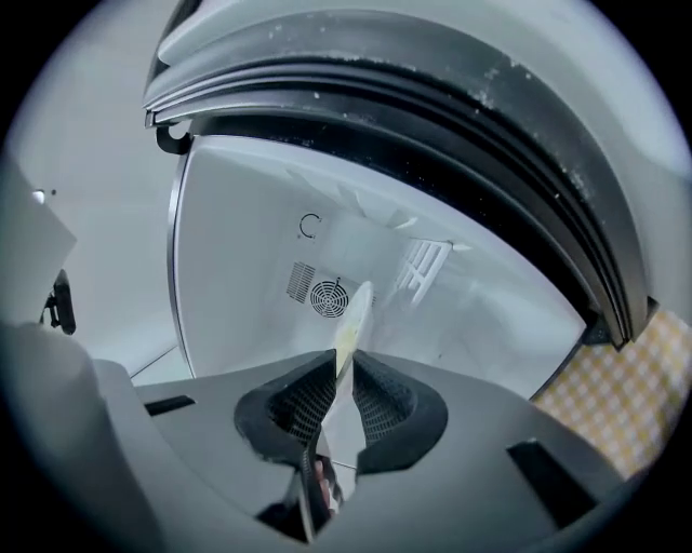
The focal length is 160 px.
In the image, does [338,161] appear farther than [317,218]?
No

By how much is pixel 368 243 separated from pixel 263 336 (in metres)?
0.334

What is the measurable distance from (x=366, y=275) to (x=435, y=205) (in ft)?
0.772

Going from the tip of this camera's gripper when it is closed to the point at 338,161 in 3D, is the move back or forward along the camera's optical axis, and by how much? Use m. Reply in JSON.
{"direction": "back", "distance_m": 0.029}

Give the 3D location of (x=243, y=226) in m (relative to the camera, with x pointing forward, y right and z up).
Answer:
(0.198, -0.140, 0.064)

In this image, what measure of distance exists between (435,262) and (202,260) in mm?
246

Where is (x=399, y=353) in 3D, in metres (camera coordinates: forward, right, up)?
(0.333, 0.118, -0.180)

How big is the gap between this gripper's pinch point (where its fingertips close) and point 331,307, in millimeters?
225

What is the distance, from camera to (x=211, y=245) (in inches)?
6.42

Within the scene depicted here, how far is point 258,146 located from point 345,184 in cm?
6.6

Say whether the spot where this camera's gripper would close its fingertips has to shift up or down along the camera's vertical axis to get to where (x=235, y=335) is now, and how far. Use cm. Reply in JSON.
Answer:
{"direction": "down", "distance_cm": 6.8}

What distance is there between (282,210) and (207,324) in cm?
22.2

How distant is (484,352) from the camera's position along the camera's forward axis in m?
0.184

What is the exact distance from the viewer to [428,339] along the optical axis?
311mm

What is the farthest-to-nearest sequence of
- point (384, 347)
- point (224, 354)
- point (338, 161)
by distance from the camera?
1. point (384, 347)
2. point (224, 354)
3. point (338, 161)

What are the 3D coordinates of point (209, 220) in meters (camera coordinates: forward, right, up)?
(0.146, -0.153, 0.058)

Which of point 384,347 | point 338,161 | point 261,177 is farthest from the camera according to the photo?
point 384,347

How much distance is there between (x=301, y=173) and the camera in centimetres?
10.1

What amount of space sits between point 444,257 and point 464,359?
0.219 m

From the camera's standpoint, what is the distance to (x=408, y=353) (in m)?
0.329

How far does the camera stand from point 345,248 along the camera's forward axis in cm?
30.0

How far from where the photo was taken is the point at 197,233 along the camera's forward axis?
139mm

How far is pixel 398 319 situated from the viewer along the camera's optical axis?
0.317 meters

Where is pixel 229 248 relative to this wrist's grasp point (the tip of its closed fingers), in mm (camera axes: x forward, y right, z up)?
(86, -150, 86)

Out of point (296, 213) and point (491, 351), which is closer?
point (491, 351)

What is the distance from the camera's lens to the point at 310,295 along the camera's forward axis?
338 mm

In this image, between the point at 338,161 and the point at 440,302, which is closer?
the point at 338,161
